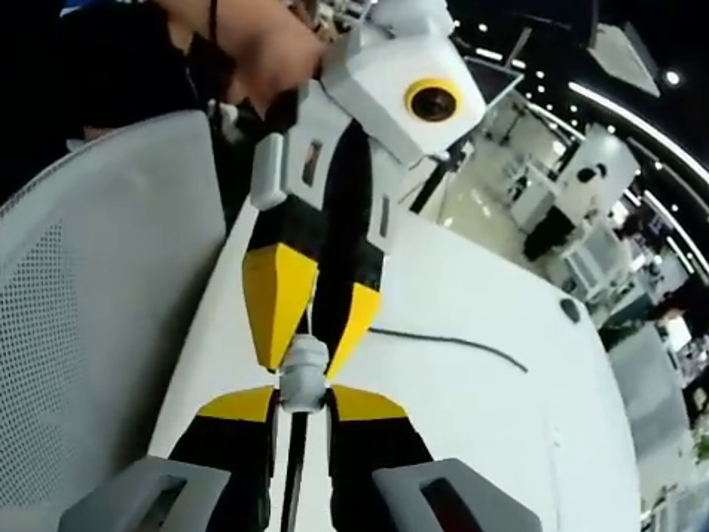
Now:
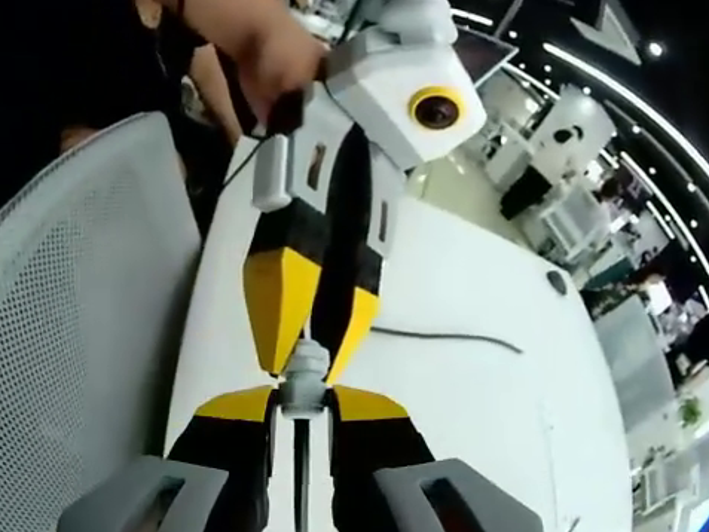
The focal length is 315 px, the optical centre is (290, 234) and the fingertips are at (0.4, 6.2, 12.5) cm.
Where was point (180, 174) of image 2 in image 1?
[214, 179]
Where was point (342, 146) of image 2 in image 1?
[340, 143]
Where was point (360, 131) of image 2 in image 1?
[358, 127]
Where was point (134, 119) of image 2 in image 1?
[157, 120]
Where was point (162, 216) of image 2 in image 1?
[183, 214]
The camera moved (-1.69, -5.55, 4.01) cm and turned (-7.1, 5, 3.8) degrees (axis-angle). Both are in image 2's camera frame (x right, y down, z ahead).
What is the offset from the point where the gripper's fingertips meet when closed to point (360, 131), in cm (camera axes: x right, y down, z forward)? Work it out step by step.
Match in image 1: (358, 127)
Lens distortion: too large to triangulate
Depth ≈ 16.3 cm
Right of the camera ≈ 3.8 cm
Down from the camera ≈ -5.7 cm
Offset = (right, down, depth) - fingertips = (3.8, -5.7, 16.3) - (0.4, 6.2, 12.5) = (3.4, -11.9, 3.8) cm
Between the fingers? no
